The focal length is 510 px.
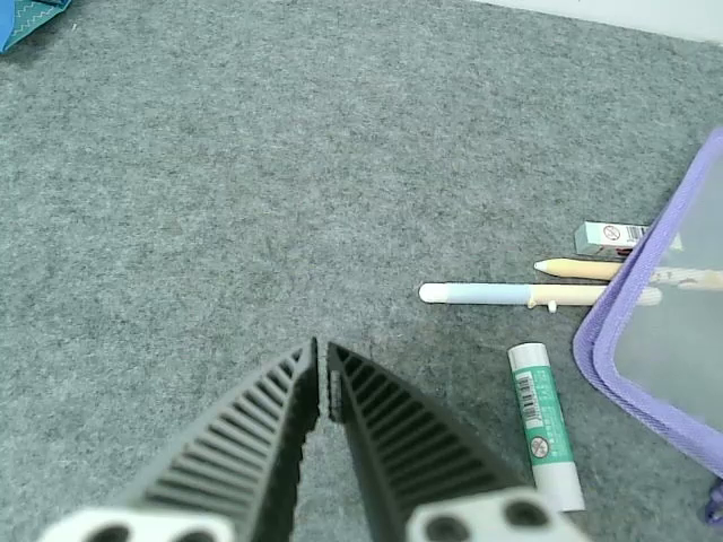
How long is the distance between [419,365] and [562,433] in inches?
3.02

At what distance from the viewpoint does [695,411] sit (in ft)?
0.91

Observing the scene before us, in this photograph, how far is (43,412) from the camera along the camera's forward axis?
252 mm

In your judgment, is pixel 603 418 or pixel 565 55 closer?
pixel 603 418

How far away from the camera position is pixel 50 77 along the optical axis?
13.99 inches

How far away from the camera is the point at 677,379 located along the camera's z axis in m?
0.28

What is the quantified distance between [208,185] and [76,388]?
13.9 cm

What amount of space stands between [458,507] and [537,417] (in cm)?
19.5

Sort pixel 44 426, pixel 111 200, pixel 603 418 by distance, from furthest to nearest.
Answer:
1. pixel 111 200
2. pixel 603 418
3. pixel 44 426

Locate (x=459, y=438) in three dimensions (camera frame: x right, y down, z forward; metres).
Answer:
(0.018, 0.031, 0.093)

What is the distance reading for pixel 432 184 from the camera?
33.7cm

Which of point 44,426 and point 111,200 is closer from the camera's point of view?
point 44,426

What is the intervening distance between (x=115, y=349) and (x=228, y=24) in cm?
26.5

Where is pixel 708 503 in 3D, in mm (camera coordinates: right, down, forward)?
(175, 117, 255)

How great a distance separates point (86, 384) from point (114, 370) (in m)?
0.01

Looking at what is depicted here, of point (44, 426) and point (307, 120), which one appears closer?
point (44, 426)

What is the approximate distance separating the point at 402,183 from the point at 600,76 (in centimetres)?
19.5

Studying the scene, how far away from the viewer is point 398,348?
11.05 inches

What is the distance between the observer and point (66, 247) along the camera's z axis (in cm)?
29.4

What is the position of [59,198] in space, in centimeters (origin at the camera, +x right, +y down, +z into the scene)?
(-18.2, -4.4, 31.0)

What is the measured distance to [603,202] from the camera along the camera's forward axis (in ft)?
1.11

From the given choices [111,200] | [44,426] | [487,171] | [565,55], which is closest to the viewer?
[44,426]

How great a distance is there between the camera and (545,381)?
0.26 m
